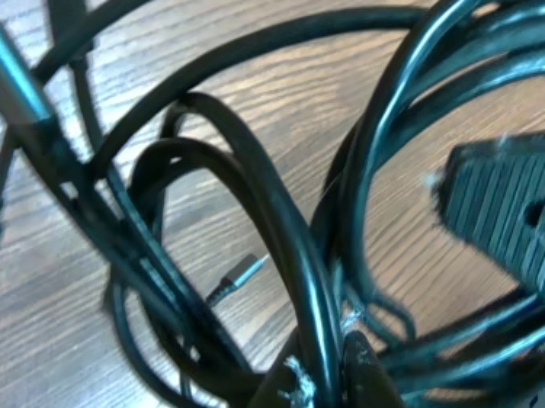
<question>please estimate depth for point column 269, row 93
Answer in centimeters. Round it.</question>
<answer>Its depth is about 34 centimeters.</answer>
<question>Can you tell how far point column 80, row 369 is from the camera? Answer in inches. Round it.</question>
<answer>Roughly 11 inches.</answer>
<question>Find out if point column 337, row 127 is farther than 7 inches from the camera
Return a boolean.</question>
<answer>true</answer>
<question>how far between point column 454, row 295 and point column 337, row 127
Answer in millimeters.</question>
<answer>About 186 millimeters apart.</answer>
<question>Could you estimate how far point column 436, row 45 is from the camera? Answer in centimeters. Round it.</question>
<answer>Maybe 8 centimeters.</answer>
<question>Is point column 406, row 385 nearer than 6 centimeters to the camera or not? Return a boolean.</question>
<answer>false</answer>
